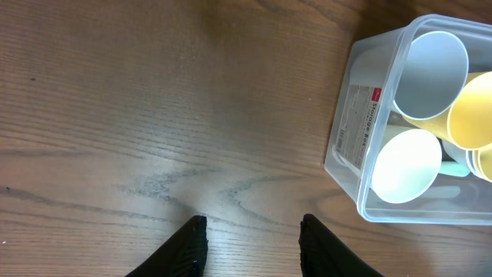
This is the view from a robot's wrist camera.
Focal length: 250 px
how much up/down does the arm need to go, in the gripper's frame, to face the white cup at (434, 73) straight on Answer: up by 2.3 cm
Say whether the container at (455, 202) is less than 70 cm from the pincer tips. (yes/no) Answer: yes
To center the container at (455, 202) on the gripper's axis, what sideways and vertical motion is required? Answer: right by 32.5 cm and down by 18.8 cm
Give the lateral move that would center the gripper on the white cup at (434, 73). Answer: right by 18.2 cm
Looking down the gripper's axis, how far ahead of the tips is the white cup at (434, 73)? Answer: 17.5 cm
